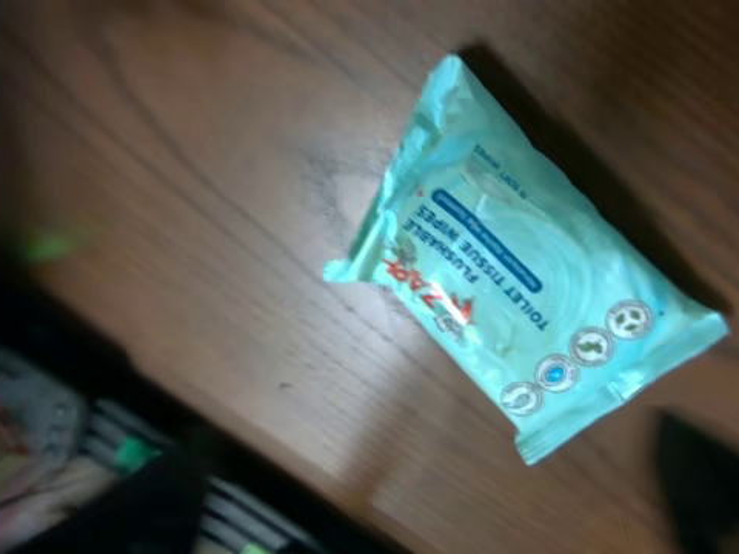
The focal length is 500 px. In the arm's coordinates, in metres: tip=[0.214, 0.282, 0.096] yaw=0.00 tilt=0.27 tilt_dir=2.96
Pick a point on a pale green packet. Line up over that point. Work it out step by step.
Pale green packet: pixel (556, 316)
Going straight down, the gripper lands at: (482, 294)
Error right in the image ≈ 0.025 m
Error up in the image ≈ -0.007 m
Image right, in the arm's axes = (cos(yaw), sin(yaw)) = (cos(0.00), sin(0.00)) = (1.000, 0.000)
Image up, in the arm's axes = (-sin(yaw), cos(yaw)) = (0.000, 1.000)
Move = error right × image right + error up × image up = 0.025 × (1.000, 0.000) + (-0.007) × (0.000, 1.000) = (0.025, -0.007) m
New position = tip + move = (0.214, 0.282) + (0.025, -0.007) = (0.239, 0.275) m
Distance to move = √(0.025² + (-0.007)²) = 0.026 m
Lined up already (within 0.02 m)? 0.026 ≥ 0.02, so no
